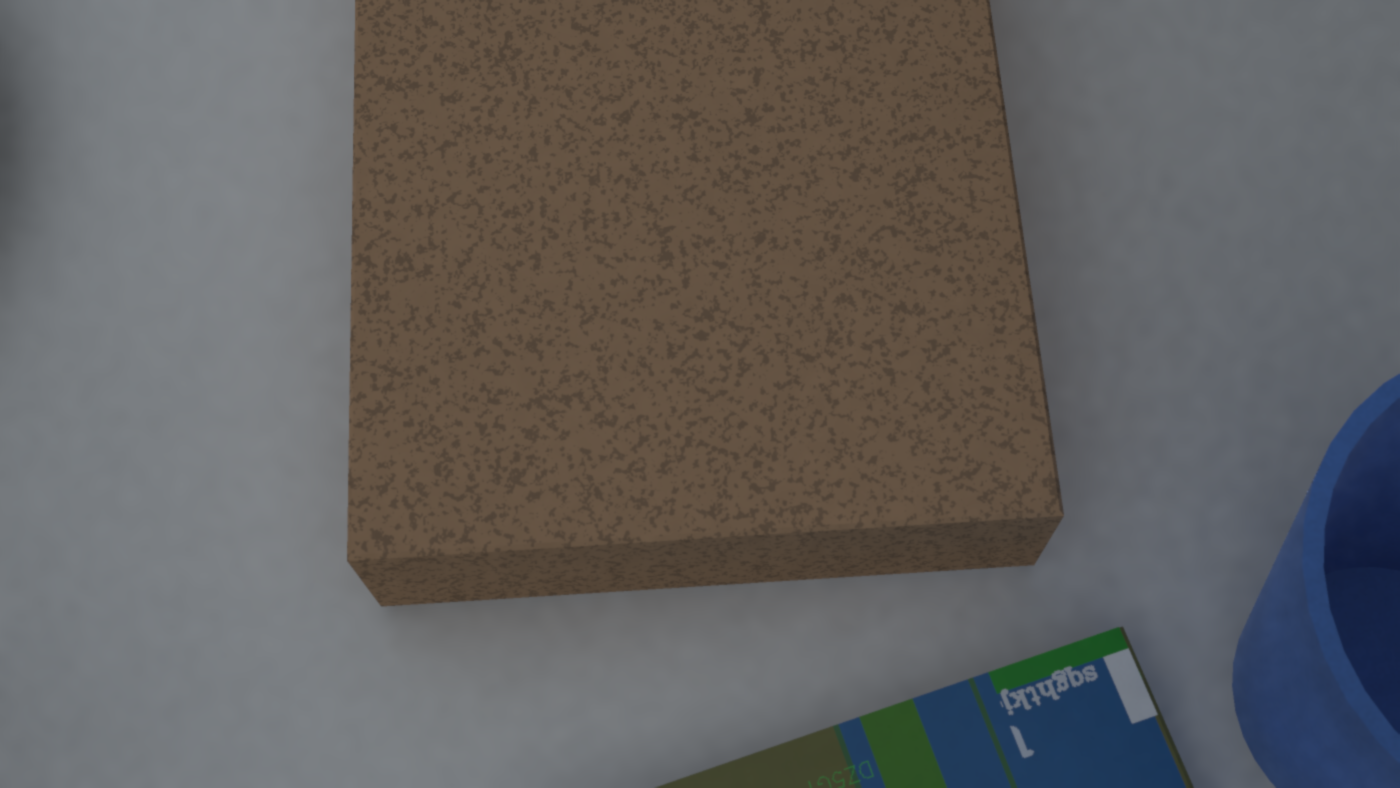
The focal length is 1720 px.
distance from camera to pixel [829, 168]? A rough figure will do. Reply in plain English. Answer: About 13 inches.
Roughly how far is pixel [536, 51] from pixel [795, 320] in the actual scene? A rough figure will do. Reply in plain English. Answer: Around 3 inches, point to point.
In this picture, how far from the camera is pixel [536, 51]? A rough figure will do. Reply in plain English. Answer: 13 inches from the camera.
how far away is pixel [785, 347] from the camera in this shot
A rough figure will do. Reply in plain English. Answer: 12 inches, roughly.
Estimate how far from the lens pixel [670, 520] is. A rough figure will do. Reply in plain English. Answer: I'd estimate 12 inches.
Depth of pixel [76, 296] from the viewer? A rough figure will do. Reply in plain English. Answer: 14 inches.
